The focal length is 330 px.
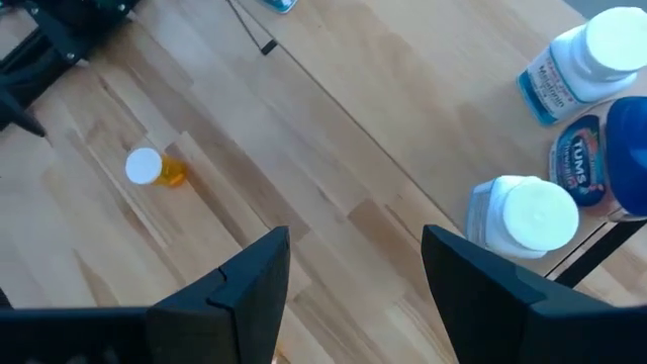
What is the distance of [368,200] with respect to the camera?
42.8cm

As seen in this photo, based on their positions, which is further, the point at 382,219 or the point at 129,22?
the point at 129,22

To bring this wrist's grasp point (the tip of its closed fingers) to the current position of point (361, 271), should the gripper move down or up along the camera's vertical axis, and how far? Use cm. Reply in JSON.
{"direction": "down", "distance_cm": 9.4}

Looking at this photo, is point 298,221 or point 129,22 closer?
point 298,221

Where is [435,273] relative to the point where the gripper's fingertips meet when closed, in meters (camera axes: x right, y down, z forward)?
(0.020, 0.008, -0.014)

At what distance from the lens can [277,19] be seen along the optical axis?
30.9 cm

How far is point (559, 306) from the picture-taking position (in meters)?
0.057

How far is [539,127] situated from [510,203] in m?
0.122

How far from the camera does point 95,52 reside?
1.685 ft

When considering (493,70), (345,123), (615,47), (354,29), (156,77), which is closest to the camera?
(615,47)

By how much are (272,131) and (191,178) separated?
133mm

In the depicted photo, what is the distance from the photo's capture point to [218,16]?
0.494 m

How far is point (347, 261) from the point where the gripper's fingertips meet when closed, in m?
0.322

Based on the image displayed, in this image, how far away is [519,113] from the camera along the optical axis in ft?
0.875

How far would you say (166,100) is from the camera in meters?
0.485

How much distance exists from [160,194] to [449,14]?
0.426 metres

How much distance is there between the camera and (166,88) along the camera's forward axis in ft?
1.601

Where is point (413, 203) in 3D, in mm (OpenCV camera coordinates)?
(109, 26, 420)

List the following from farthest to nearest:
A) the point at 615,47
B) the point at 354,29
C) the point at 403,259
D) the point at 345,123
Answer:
the point at 345,123
the point at 403,259
the point at 354,29
the point at 615,47

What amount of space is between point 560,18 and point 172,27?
504mm

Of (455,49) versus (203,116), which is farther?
(203,116)

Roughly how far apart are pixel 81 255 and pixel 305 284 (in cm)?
33.4

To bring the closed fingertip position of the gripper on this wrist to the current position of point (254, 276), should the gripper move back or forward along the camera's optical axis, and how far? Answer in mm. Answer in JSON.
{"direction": "back", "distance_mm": 40}

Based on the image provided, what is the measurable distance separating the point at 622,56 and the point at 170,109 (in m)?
0.502

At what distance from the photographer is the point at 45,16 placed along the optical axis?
47.4 centimetres

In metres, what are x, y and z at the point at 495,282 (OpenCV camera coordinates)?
(0.035, 0.021, 0.068)

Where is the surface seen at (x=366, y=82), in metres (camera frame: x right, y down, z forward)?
(0.033, -0.089, 0.289)
